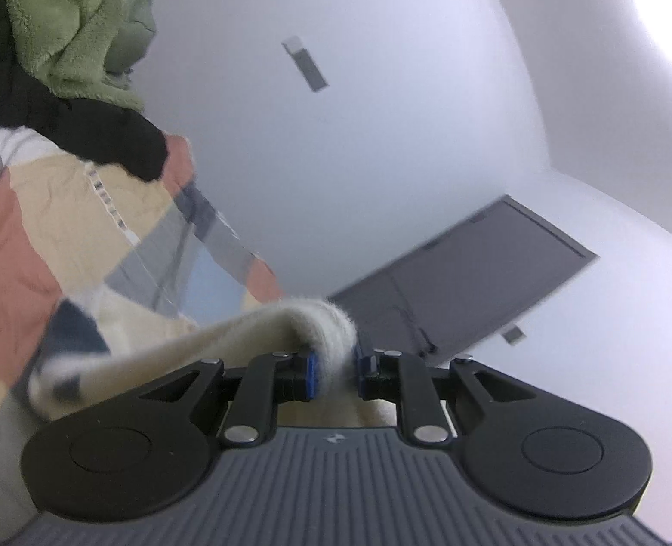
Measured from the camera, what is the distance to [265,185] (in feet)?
5.87

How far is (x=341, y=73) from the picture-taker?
1493 mm

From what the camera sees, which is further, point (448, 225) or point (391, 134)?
point (448, 225)

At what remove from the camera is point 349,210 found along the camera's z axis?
1.95 m

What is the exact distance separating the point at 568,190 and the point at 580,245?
2.077ft

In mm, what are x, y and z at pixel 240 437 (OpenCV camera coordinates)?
(-20, 35, 61)

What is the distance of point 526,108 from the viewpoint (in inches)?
67.01

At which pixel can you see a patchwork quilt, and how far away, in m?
[79, 217], 0.429 m

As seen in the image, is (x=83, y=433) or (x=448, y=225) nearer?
(x=83, y=433)

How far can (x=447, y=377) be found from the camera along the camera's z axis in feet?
0.31

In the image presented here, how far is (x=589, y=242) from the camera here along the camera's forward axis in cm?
154.1

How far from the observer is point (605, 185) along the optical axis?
1.62 m

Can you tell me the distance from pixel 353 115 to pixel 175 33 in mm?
1098

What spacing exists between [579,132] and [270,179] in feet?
6.66

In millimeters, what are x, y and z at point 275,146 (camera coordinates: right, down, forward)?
(-327, -684, 1671)

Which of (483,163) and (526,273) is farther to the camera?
(483,163)

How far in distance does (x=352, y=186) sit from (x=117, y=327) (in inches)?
64.22

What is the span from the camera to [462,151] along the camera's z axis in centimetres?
182.9
